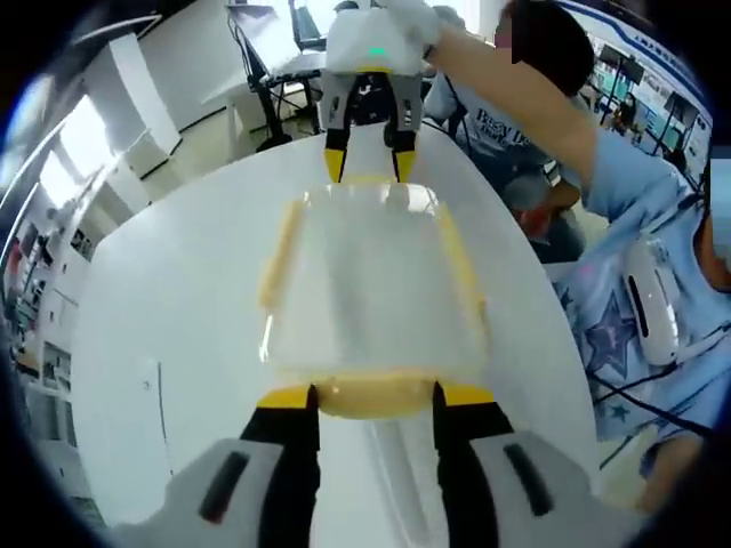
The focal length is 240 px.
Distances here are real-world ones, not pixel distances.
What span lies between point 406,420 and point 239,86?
6.627 ft

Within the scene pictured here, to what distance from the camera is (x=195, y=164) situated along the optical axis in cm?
208.7

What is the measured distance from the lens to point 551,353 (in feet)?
0.70

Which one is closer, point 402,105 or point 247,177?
point 402,105

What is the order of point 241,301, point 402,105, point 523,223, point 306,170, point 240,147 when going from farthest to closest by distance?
1. point 240,147
2. point 523,223
3. point 306,170
4. point 241,301
5. point 402,105

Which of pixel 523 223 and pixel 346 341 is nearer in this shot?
pixel 346 341

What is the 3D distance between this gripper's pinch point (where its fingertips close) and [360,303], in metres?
0.09

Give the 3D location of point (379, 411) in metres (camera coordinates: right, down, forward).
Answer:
(0.004, 0.070, 0.107)

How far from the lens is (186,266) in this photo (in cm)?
31.7

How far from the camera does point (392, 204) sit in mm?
237

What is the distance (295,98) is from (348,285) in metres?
3.42

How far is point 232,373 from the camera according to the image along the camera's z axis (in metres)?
0.23

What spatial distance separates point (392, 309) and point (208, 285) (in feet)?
0.89

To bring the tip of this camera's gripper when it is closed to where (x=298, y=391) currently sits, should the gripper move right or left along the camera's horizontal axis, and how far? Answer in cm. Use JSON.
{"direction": "left", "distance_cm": 3.1}

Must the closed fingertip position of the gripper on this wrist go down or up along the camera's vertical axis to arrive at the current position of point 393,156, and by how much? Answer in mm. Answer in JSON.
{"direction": "up", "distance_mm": 171}

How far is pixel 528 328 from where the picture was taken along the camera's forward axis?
231mm

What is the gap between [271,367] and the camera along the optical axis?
0.23m

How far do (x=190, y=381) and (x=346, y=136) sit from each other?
35.1cm

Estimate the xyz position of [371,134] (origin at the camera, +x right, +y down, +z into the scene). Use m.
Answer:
(0.000, -0.289, 0.445)

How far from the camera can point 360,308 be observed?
0.688ft

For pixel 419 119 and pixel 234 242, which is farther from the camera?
pixel 234 242

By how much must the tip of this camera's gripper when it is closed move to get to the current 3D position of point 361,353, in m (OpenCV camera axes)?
(-0.006, 0.016, 0.067)

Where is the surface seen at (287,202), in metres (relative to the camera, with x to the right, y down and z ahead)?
(-0.135, -0.112, 0.358)

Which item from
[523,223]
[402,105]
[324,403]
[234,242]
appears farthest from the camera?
[523,223]

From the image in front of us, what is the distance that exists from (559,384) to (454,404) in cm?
22.6

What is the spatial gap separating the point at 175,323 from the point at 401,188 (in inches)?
14.39

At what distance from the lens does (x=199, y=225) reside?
0.36 metres
